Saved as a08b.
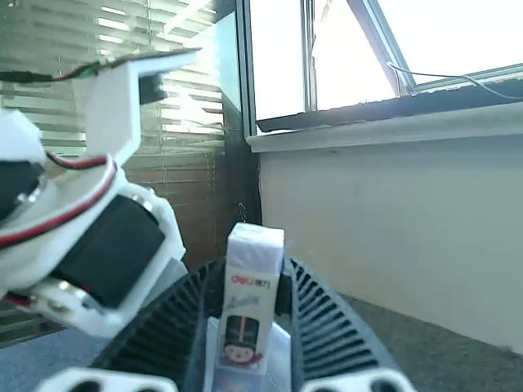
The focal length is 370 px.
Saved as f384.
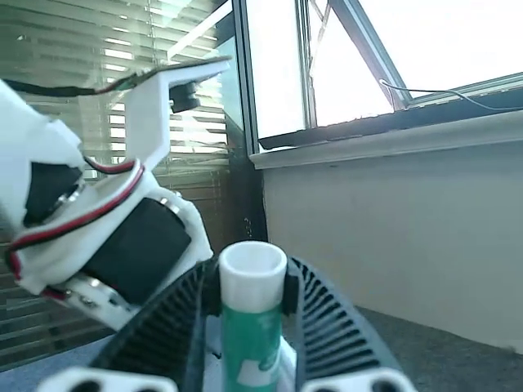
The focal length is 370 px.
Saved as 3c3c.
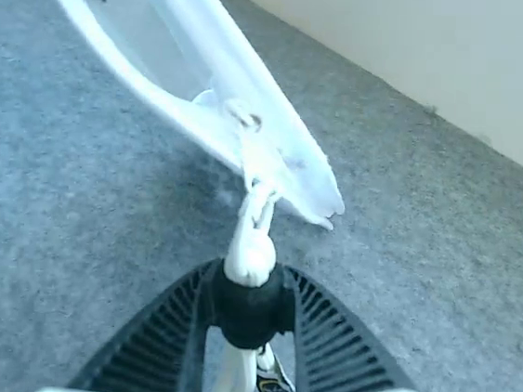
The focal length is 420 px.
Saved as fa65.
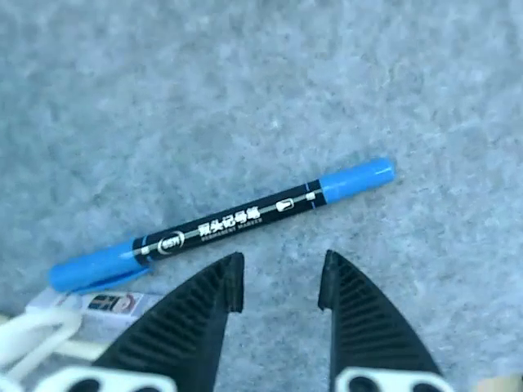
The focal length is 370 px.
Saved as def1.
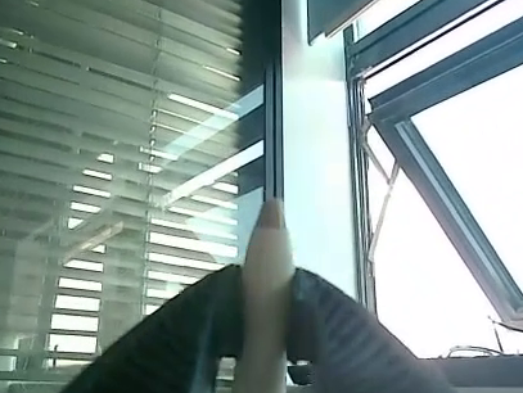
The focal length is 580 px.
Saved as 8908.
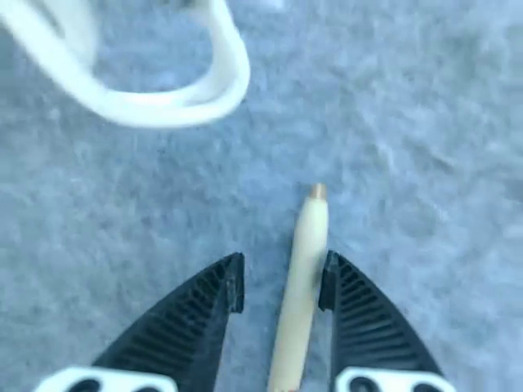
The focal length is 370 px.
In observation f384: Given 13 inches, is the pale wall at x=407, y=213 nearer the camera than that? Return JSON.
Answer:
{"answer": false}
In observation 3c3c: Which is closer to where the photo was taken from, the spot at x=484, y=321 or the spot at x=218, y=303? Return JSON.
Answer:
{"answer": "spot at x=218, y=303"}
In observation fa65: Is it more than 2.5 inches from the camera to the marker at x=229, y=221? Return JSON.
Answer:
{"answer": true}
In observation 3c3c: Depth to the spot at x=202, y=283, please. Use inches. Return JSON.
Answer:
{"answer_in": 4.6}
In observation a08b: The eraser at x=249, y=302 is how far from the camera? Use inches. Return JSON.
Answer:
{"answer_in": 4.6}
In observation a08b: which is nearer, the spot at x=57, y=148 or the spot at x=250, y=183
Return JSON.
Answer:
{"answer": "spot at x=57, y=148"}
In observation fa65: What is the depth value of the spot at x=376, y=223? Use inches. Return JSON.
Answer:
{"answer_in": 5.6}
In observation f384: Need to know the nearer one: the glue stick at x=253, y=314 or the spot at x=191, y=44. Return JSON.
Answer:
{"answer": "glue stick at x=253, y=314"}
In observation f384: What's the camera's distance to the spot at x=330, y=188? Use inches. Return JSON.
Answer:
{"answer_in": 25.0}
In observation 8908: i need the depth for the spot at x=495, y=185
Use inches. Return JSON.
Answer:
{"answer_in": 4.7}
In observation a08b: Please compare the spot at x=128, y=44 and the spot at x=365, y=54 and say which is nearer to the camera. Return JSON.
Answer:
{"answer": "spot at x=128, y=44"}
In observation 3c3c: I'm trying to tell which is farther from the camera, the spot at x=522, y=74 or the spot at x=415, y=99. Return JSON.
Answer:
{"answer": "spot at x=415, y=99"}
